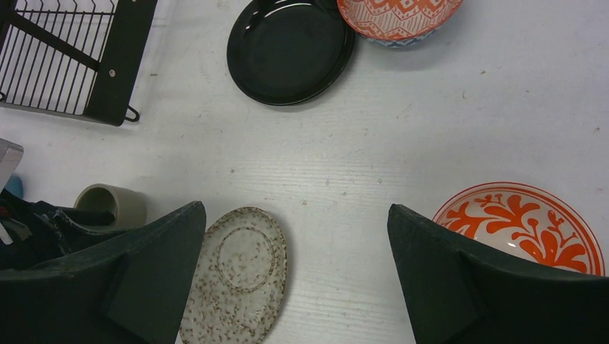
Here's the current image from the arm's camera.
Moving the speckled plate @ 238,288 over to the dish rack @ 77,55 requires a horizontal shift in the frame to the left.
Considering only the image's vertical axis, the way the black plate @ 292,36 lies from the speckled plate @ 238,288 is up.
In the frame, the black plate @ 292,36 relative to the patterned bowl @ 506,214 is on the left.
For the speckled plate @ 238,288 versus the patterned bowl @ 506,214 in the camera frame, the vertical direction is down.
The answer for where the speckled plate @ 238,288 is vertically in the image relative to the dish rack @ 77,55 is down.
